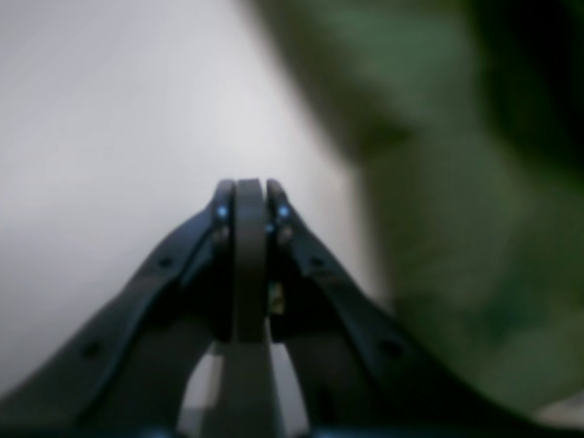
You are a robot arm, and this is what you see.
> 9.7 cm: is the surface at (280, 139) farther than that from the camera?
yes
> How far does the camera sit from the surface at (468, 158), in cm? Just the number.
15.0
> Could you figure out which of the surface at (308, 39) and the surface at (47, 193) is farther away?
surface at (308, 39)
